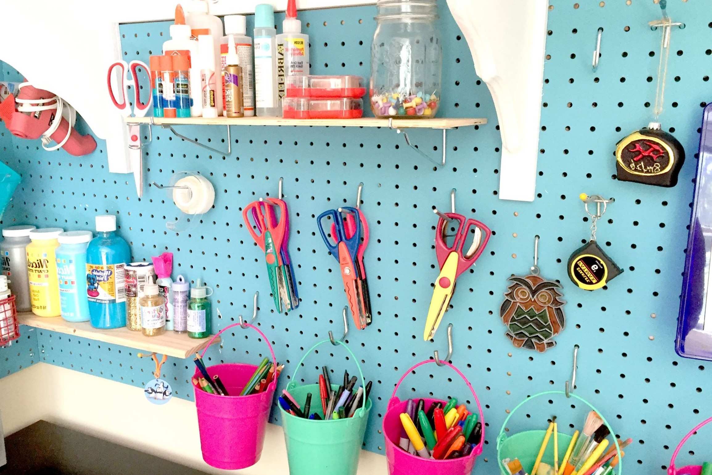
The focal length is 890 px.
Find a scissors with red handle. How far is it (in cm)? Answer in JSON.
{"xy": [453, 264], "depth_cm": 106.7}
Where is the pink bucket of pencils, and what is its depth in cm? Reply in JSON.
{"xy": [234, 407], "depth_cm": 116.0}
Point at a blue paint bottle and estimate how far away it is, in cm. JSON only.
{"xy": [107, 274], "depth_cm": 128.5}
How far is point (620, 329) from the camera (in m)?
1.038
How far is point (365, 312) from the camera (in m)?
1.157
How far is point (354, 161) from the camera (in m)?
1.143
